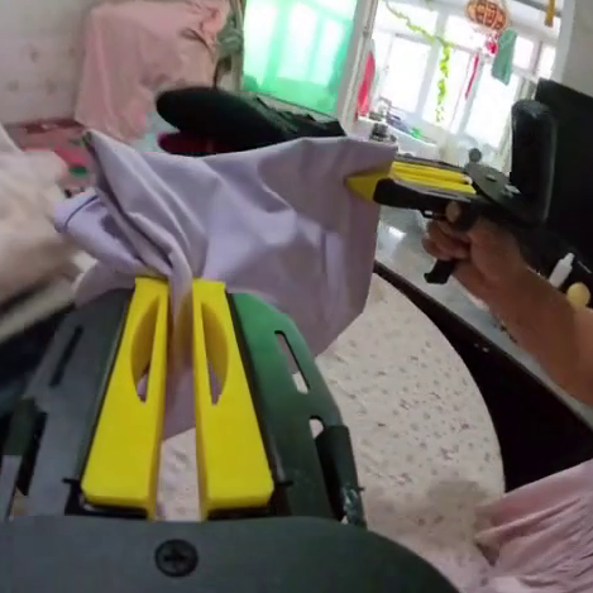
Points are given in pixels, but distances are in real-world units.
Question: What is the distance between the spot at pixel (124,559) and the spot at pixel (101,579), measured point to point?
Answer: approx. 0.5 centimetres

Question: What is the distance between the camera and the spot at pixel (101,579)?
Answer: approx. 3.8 centimetres

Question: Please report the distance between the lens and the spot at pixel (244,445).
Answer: approx. 7.2 centimetres

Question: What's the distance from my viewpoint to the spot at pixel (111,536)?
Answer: approx. 4.3 centimetres

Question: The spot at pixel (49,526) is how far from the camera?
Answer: approx. 4.0 centimetres

